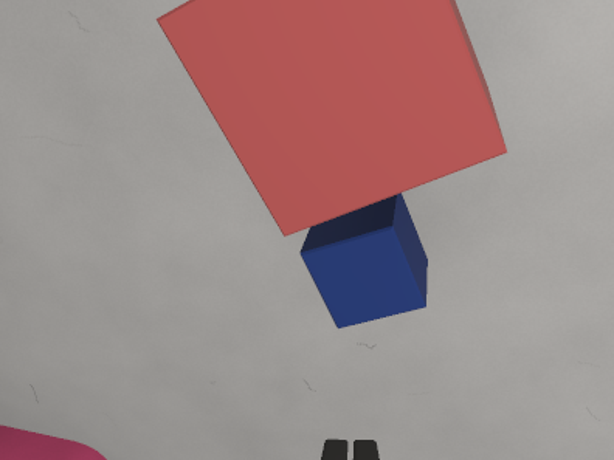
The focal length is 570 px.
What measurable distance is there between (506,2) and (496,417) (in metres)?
0.14

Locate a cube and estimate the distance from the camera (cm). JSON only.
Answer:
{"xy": [338, 76], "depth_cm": 10.6}

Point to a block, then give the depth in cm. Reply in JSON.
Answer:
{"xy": [368, 262], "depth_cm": 15.1}

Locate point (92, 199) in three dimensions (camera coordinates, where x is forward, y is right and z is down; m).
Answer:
(0.192, -0.069, -0.010)

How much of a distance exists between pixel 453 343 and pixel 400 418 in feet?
0.14

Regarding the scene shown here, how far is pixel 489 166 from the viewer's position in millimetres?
159

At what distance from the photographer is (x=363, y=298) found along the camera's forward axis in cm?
15.7

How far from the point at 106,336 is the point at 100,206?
56 mm

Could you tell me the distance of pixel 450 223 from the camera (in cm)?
17.0

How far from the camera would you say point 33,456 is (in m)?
0.25

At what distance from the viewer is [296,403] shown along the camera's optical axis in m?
0.22

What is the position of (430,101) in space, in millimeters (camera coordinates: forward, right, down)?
(104, 23, -24)

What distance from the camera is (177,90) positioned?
0.550ft

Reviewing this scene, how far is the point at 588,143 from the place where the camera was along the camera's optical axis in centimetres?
15.0

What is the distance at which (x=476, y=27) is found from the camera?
14.2 cm
